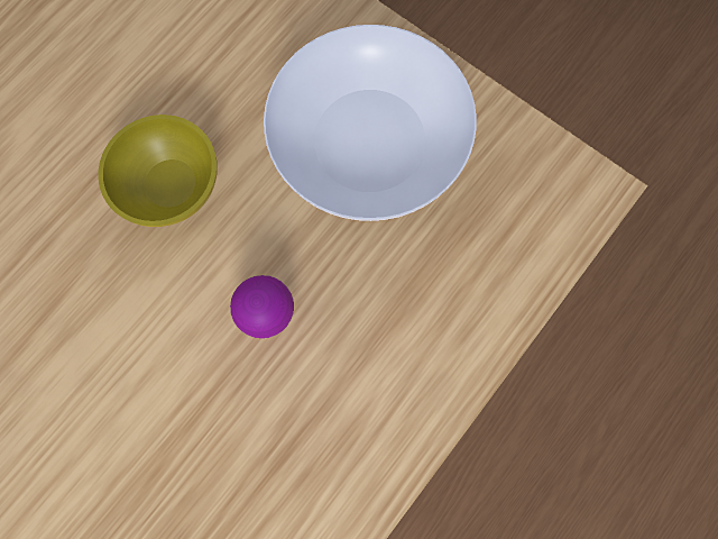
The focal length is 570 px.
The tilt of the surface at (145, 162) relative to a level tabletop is 39 deg.
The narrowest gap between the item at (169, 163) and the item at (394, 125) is 5 cm.
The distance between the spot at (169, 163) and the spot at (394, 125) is 23 cm.
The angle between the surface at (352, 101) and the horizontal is 0 deg.
